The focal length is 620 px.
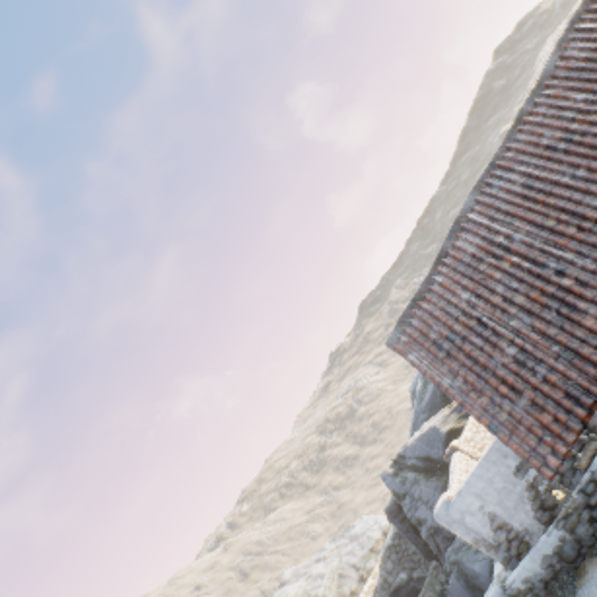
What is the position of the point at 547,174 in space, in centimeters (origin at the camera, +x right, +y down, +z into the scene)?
(428, -214, 1021)

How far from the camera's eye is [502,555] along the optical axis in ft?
50.1

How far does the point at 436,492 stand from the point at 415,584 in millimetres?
5253

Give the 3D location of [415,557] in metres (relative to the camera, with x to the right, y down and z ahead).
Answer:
(5.46, 11.64, 28.53)

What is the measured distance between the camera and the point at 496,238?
10646mm

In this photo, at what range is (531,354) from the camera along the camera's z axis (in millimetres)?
9238

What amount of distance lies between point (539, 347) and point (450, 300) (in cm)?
217

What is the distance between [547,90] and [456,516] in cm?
1036

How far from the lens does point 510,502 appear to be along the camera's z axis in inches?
591

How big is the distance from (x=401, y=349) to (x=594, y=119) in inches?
204

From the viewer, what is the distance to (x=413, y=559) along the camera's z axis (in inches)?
1119

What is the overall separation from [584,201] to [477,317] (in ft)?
8.32

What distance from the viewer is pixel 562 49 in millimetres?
10855

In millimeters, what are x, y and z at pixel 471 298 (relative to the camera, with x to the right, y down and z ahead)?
(3066, -33, 10653)

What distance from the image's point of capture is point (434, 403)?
29.6 meters

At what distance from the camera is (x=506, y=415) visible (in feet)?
30.5

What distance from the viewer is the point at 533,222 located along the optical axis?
1003 centimetres
